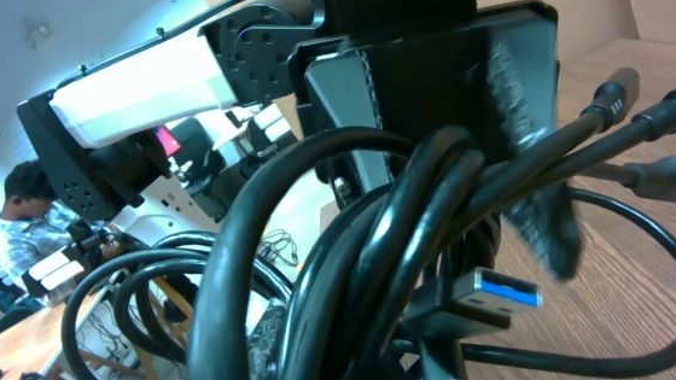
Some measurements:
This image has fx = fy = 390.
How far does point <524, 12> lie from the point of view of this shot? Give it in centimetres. Roughly 12.6 centimetres.
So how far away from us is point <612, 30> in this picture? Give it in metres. Roughly 0.885 metres.
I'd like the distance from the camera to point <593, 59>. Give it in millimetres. Roughly 875 millimetres.
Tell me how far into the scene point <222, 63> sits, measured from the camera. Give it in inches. Roughly 9.8 inches.
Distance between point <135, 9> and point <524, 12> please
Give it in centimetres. Roughly 446.0 centimetres.
